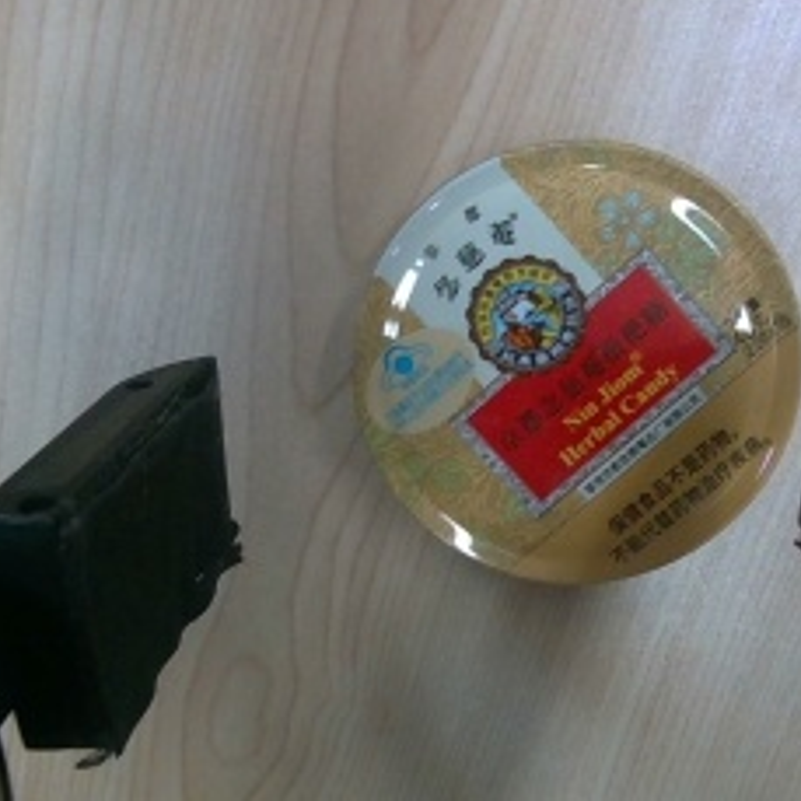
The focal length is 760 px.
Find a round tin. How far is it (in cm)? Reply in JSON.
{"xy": [578, 372], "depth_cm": 11.8}
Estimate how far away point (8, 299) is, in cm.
14.5
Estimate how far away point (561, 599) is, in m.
0.15
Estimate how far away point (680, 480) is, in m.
0.12
